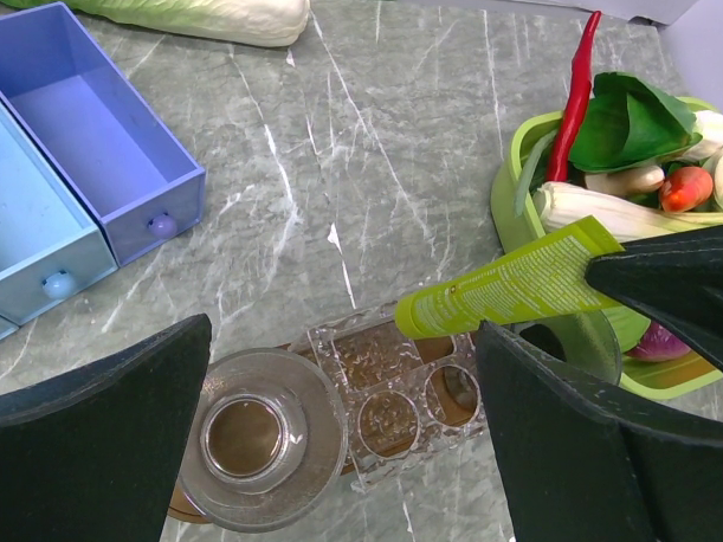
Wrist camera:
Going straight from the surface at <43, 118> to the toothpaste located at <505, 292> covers 377 millimeters.
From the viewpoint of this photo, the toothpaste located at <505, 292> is 205 millimeters away.
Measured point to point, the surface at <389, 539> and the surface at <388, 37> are 498 millimeters apart.
